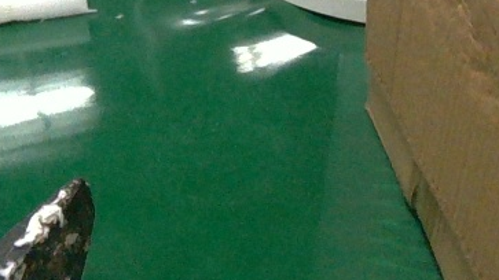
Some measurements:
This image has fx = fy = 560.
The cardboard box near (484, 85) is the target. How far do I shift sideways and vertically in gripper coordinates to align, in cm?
Right: 9.2 centimetres, then down: 7.3 centimetres.

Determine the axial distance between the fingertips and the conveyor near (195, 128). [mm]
Approx. 340 millimetres.

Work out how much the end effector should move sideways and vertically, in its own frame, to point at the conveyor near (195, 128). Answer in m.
Left: 0.082 metres, then down: 0.235 metres.

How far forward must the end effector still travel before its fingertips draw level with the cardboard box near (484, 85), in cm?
Approx. 15.4 centimetres.

